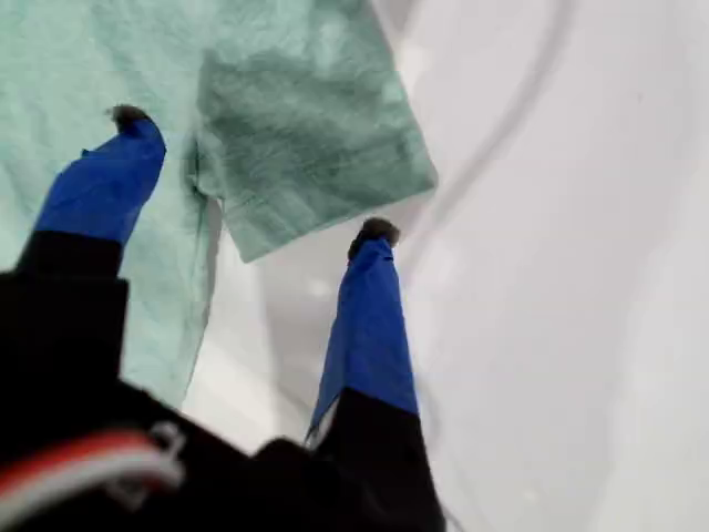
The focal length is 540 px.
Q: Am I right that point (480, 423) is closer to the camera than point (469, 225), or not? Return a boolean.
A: False
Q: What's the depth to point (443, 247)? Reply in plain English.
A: Depth: 8.9 in.
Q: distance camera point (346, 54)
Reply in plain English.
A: I'd estimate 7.7 in.
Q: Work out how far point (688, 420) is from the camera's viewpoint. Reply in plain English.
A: Approximately 9.0 in.
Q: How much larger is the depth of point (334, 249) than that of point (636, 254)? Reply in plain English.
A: My estimate is 1.4 in.
